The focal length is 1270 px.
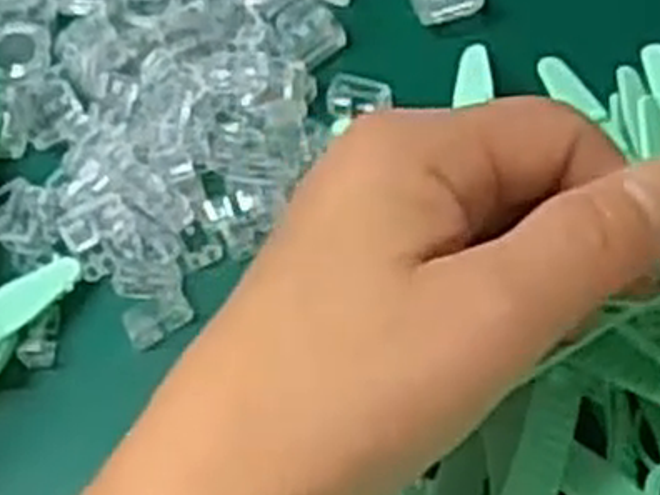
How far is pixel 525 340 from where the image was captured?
221mm

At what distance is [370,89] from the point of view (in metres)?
0.355

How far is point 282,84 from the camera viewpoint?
13.93 inches

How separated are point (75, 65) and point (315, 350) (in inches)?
7.06

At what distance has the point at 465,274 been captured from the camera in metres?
0.220

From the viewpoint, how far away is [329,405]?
21.4 cm

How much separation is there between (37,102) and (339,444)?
0.599ft

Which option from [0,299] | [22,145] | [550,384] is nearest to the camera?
[550,384]

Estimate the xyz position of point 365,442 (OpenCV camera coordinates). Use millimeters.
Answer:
(6, 33, 214)

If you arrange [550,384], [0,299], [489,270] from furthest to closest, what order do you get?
[0,299], [550,384], [489,270]

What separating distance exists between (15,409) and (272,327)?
131 millimetres

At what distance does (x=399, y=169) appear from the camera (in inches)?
9.11

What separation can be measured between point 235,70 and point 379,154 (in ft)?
0.429

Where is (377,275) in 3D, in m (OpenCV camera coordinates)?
(0.008, 0.005, 0.218)

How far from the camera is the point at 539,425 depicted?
0.283 metres

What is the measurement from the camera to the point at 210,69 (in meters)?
0.356

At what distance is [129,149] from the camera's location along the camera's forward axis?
34.3cm

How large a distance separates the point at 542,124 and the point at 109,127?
144 mm

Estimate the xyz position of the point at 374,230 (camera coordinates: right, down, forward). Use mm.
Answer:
(8, -3, 223)

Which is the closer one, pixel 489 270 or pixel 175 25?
pixel 489 270

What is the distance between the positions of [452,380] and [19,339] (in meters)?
0.148

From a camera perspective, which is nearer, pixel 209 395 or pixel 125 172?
pixel 209 395

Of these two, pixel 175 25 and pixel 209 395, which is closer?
pixel 209 395
